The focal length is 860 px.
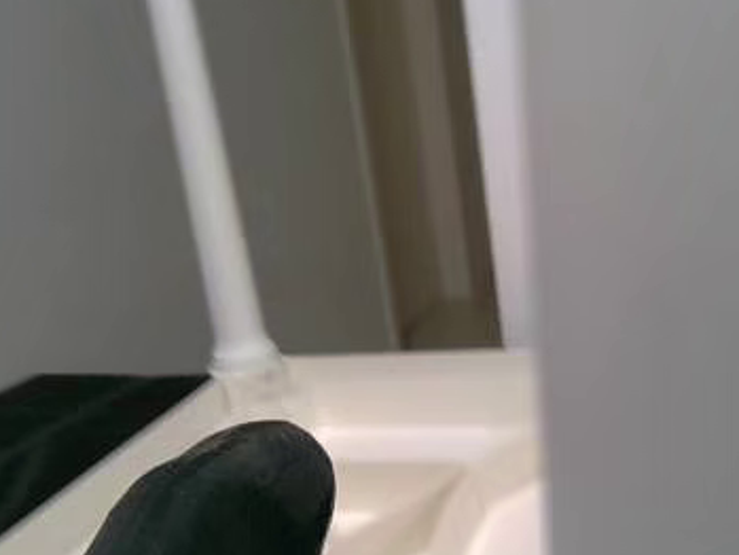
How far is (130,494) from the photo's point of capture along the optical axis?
0.081 metres

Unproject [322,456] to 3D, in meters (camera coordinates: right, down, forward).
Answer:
(-0.005, 0.021, 0.101)

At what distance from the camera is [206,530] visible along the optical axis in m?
0.074

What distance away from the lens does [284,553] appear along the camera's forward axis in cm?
8.4

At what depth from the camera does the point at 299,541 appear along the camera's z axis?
88 mm

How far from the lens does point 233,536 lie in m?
0.077

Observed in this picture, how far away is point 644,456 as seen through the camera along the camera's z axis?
0.204 ft

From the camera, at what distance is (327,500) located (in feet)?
0.321

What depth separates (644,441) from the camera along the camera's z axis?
0.204ft

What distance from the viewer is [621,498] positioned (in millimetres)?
63
